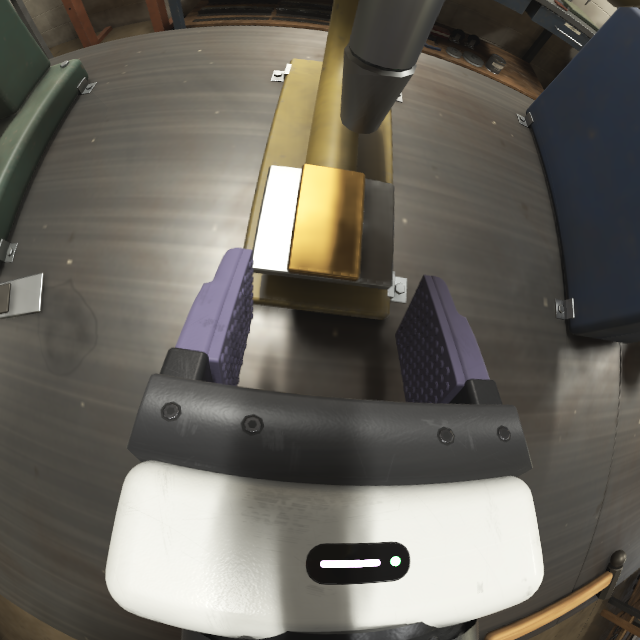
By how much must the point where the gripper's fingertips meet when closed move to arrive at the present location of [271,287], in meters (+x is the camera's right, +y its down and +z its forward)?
(-0.041, -0.014, 0.100)

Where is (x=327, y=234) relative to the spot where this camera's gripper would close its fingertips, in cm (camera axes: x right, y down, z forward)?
(-0.1, -4.2, 5.6)

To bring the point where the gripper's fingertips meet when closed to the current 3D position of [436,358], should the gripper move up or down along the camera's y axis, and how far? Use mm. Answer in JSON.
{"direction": "down", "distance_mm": 23}

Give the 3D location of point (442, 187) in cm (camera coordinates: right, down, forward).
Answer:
(12.4, -13.4, 28.1)

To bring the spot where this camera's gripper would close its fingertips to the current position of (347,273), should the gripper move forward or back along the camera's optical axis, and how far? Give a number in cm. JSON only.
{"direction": "forward", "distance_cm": 5.4}

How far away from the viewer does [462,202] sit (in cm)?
28.1

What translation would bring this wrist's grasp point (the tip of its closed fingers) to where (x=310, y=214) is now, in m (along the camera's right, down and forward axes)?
(-0.011, -0.056, 0.057)

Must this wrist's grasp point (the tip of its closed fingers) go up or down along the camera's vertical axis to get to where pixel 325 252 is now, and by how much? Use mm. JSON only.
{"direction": "up", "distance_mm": 30}

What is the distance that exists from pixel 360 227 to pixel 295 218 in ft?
0.14

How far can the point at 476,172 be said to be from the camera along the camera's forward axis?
29.2cm

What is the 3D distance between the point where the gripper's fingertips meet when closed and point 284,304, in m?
0.11

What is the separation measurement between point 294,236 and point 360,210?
0.05 metres

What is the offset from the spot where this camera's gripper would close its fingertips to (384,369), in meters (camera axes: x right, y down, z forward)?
(0.046, 0.049, 0.114)

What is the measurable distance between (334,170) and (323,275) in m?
0.08

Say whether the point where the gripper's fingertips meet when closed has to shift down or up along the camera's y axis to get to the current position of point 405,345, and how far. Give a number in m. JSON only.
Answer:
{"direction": "down", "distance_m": 0.021}

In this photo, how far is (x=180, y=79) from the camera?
0.27 m

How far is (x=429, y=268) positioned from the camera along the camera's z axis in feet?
0.87

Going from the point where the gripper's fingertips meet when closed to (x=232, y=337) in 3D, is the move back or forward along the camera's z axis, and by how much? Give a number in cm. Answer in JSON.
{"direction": "back", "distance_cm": 3.7}

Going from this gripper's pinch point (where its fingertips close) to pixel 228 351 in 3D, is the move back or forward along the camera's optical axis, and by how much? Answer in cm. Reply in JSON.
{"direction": "back", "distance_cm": 4.3}

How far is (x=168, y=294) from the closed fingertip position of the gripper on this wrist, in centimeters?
16.5
